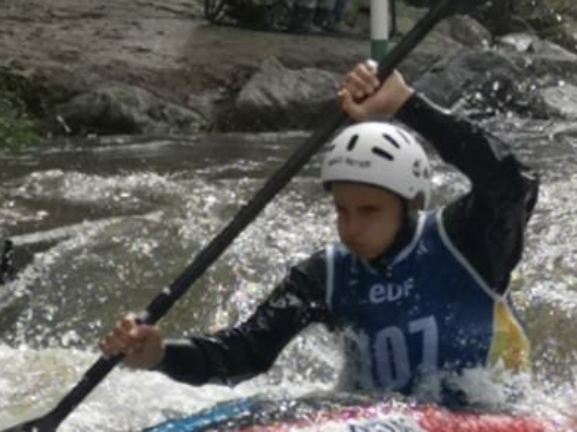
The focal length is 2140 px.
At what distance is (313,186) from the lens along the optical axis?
8.14 metres

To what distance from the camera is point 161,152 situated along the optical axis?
9.33m

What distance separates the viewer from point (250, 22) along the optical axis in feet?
38.6

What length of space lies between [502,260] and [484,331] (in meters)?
0.18

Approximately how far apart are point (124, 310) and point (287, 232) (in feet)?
2.50

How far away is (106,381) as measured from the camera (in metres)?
5.99

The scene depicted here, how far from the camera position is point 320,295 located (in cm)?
506

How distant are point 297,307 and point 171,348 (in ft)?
1.10

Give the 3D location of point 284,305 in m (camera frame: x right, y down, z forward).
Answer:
(-0.01, 0.21, 5.06)

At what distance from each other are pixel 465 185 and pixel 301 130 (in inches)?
85.6

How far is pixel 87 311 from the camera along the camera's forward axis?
264 inches

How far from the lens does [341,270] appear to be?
16.5 feet

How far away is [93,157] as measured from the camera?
918 centimetres

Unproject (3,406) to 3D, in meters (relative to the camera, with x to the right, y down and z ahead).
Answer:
(-0.76, 0.51, 5.80)

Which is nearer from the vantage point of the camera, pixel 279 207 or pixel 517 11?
pixel 279 207

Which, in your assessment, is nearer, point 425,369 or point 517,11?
point 425,369

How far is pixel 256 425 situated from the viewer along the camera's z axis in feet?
15.1

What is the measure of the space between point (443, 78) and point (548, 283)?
3942mm

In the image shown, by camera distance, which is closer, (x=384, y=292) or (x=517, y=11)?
(x=384, y=292)

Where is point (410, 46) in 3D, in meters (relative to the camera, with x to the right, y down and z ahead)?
(0.28, -0.39, 4.96)

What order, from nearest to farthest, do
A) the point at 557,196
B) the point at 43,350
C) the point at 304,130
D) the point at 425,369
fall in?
the point at 425,369 → the point at 43,350 → the point at 557,196 → the point at 304,130

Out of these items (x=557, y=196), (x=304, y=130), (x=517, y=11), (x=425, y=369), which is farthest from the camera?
(x=517, y=11)

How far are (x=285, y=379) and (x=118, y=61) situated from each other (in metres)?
4.84
